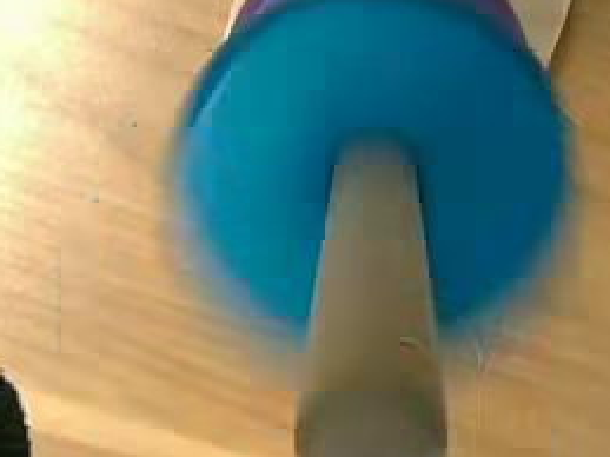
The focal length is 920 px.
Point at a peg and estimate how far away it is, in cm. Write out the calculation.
Location: (373, 328)
Edges: (312, 328), (434, 328)
Size in pixels = 434 - 312 = 122 px
True size ≈ 1.3 cm
Distance = focal length * true size / size in pixels = 920 * 1.3 / 122 = 9.8 cm
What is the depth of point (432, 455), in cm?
8.0
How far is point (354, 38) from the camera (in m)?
0.158
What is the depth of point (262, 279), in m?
0.161
